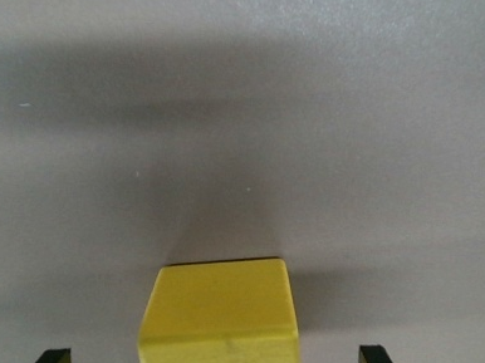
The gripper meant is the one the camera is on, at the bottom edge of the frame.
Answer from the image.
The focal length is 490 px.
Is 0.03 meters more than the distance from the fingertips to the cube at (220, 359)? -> Yes
